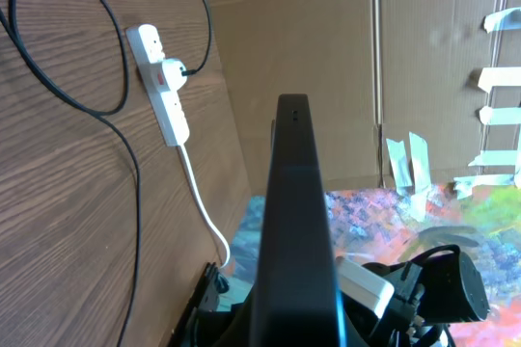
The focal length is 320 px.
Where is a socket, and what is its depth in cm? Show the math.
Pixel: (144, 37)
Edges: (140, 25), (181, 143)
Size in pixels = sqrt((181 - 140)^2 + (143 - 25)^2) = 125 px
True size ≈ 20.5 cm
Depth = focal length * true size / size in pixels = 320 * 20.5 / 125 = 52.5 cm
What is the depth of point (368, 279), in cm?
19.9
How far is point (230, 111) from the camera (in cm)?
94.0
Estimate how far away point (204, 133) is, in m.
0.74
